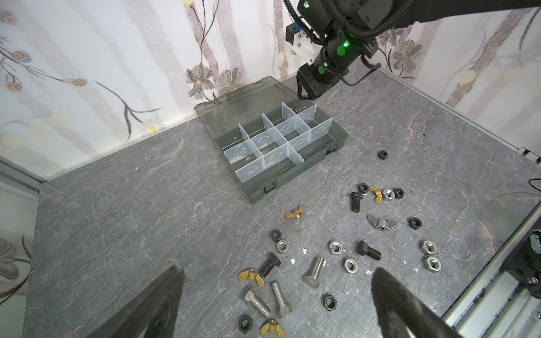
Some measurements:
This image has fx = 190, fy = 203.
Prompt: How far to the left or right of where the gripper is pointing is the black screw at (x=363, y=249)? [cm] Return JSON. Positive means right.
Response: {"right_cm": 17.2}

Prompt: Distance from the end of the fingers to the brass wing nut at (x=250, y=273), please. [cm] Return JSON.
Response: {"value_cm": 30.1}

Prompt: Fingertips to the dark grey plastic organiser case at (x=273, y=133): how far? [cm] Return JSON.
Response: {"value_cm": 43.0}

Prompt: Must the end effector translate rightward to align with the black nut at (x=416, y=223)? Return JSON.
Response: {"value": true}

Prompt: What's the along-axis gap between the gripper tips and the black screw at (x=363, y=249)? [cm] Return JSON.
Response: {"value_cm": 19.7}

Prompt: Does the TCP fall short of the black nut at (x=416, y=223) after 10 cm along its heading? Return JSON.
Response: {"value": true}

